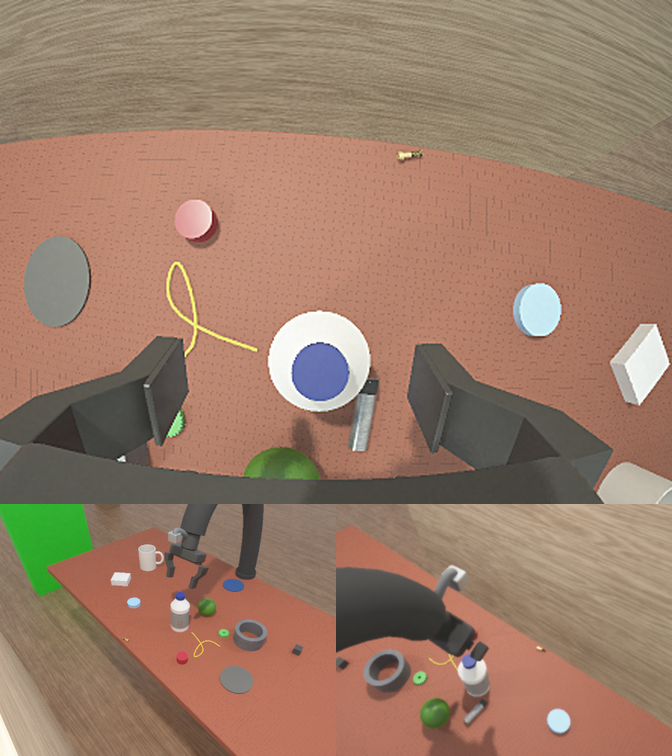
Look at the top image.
- camera depth of the cap at <536, 310>: 32.4 cm
- camera depth of the cylinder at <196, 221>: 31.3 cm
- camera depth of the coaster at <58, 282>: 31.2 cm
- camera depth of the box at <640, 364>: 30.8 cm
- camera depth of the bolt at <408, 155>: 34.7 cm
- camera depth of the bottle at <319, 360>: 18.5 cm
- distance the spot at pixel <615, 304> to the coaster at <58, 282>: 60.9 cm
